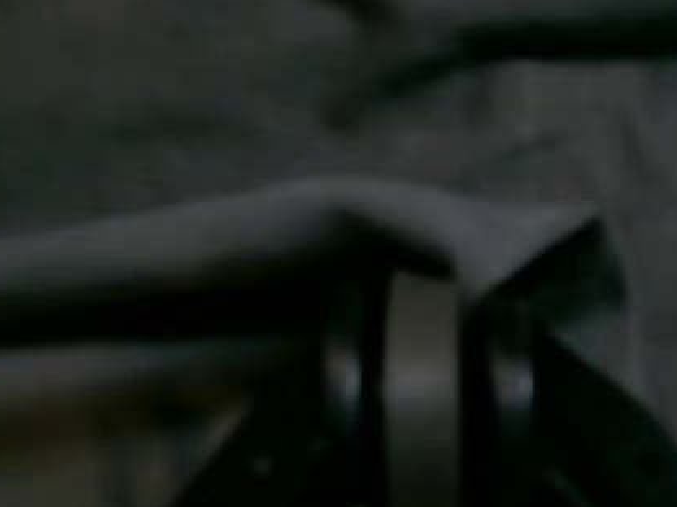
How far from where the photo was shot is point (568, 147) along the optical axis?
5.53 inches

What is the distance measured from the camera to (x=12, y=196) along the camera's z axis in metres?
0.166

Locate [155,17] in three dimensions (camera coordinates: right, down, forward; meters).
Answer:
(-0.030, -0.039, 0.164)

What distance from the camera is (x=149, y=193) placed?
0.159 meters

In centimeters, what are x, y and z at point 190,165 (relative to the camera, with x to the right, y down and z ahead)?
(-2.4, -1.4, 15.8)

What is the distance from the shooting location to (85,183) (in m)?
0.163

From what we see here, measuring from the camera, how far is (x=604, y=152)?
0.456 feet

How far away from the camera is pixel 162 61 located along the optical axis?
162mm

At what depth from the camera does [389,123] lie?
150mm

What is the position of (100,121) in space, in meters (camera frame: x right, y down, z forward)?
(-0.040, -0.022, 0.163)

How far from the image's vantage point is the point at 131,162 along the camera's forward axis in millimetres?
161

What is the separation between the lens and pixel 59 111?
0.543 ft
